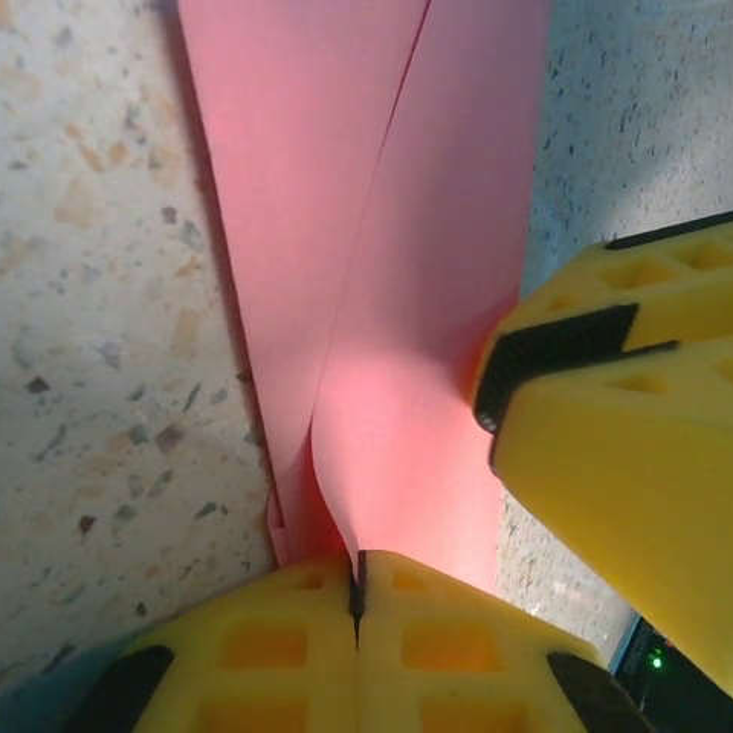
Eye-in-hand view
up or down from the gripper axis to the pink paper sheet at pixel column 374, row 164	up
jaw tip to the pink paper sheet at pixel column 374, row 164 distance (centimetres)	6.3
